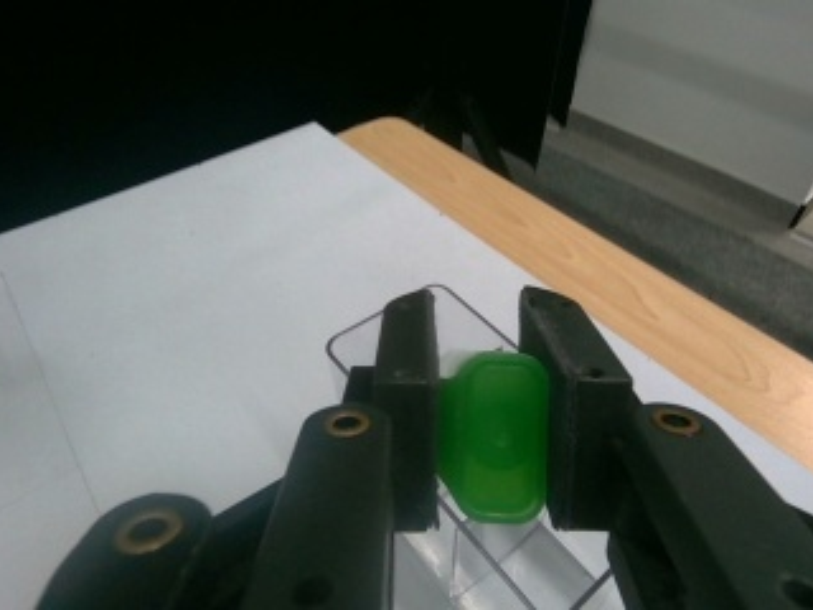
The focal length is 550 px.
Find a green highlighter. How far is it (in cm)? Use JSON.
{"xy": [494, 397], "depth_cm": 8.4}
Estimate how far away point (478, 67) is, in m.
1.259
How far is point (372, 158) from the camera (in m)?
0.544
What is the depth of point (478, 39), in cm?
121.5
